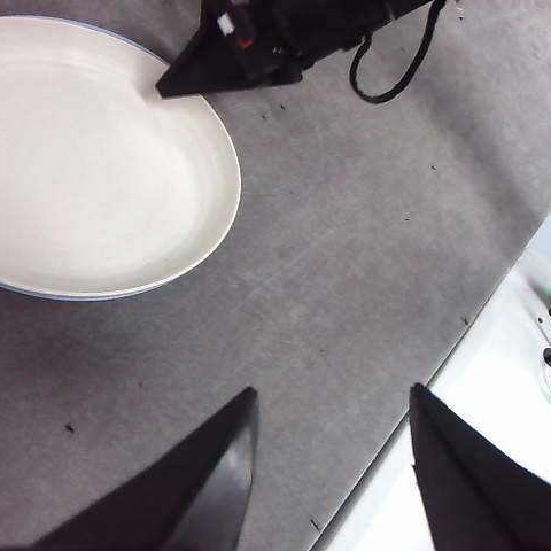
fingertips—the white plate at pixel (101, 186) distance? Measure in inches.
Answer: 10.5
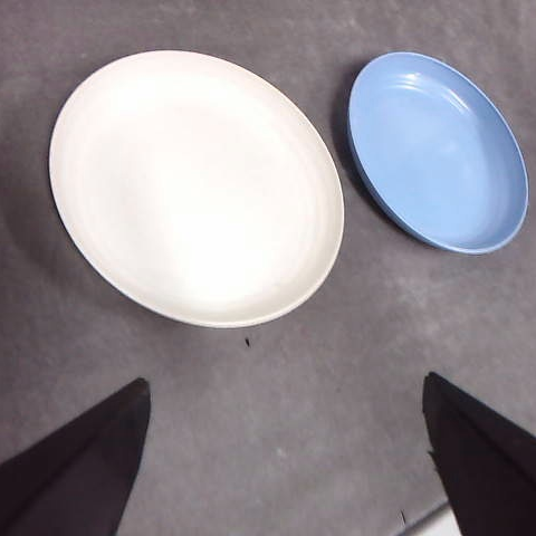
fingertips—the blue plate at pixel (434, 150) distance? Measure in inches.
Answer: 16.2
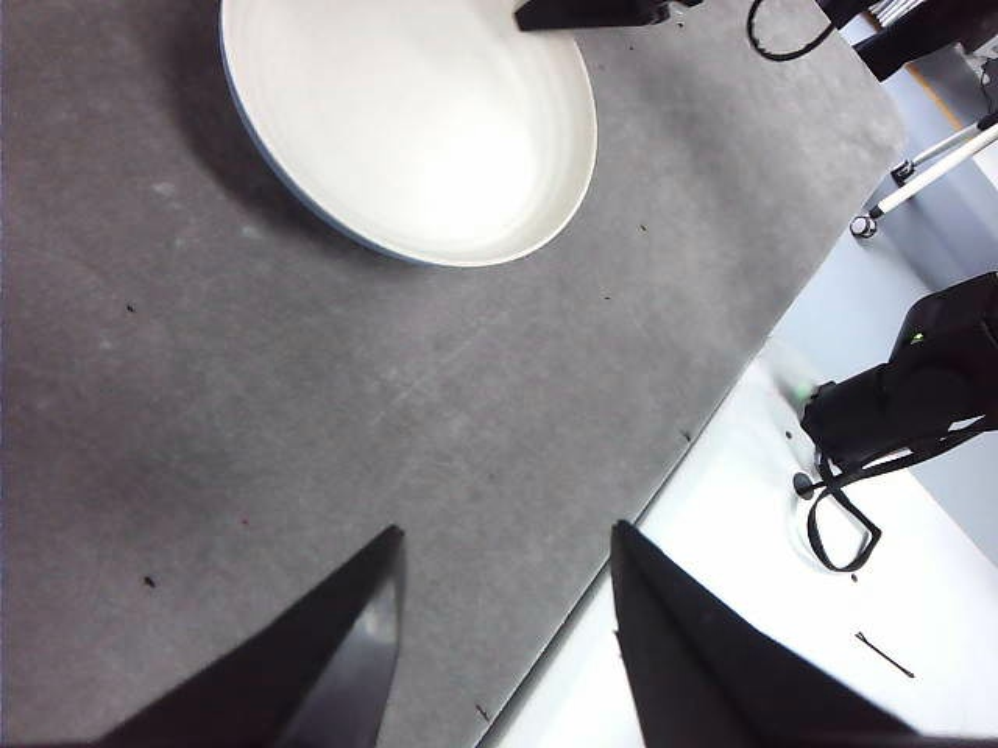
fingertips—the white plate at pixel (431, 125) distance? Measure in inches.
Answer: 13.8
